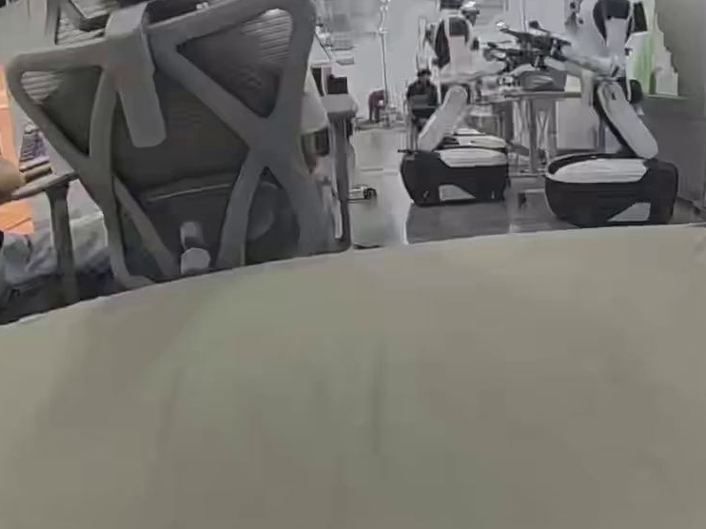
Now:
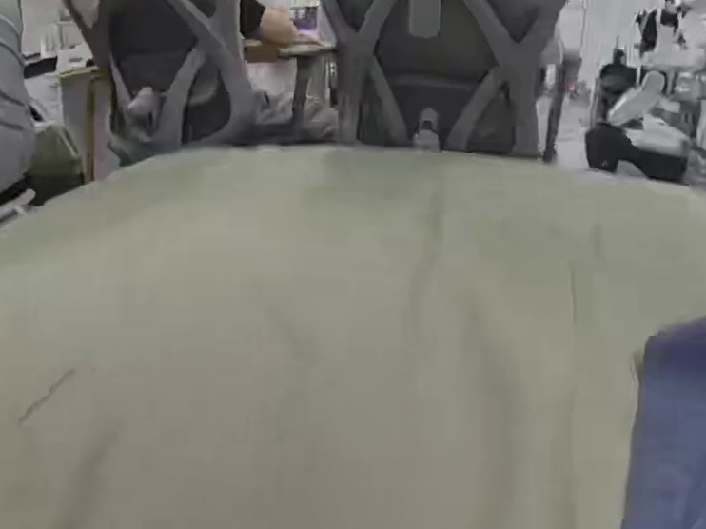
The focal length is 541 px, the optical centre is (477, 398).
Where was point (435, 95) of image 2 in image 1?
[192, 204]
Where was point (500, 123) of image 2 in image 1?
[277, 212]
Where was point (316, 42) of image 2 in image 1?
[55, 171]
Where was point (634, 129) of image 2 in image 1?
[448, 149]
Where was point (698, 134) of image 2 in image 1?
[516, 135]
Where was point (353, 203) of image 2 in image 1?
[80, 423]
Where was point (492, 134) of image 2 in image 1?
[270, 230]
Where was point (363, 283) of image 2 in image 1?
out of view
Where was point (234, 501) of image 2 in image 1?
out of view
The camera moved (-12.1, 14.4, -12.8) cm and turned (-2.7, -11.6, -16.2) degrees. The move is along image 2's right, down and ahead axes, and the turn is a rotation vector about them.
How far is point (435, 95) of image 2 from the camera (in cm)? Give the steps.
Same point in image 1: (192, 204)
Lens distortion: too large to triangulate
Estimated depth ≈ 100.5 cm
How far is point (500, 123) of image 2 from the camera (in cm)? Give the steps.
Same point in image 1: (277, 212)
Lens distortion: too large to triangulate
Estimated depth ≈ 109.3 cm
